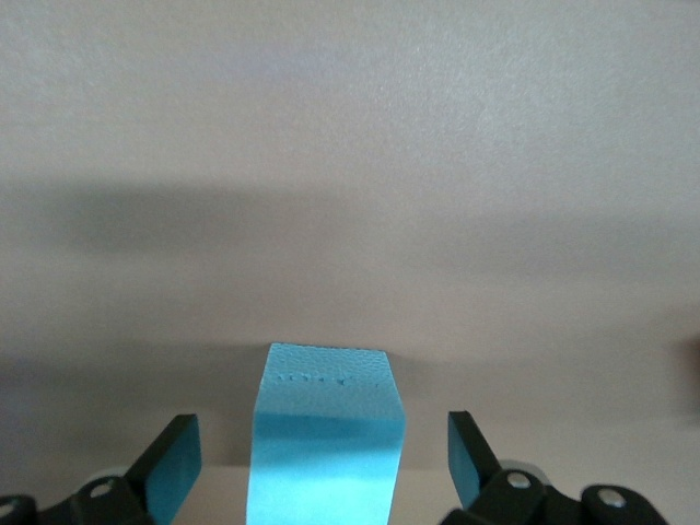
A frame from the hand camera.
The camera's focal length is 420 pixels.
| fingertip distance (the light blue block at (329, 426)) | 0.7 cm |
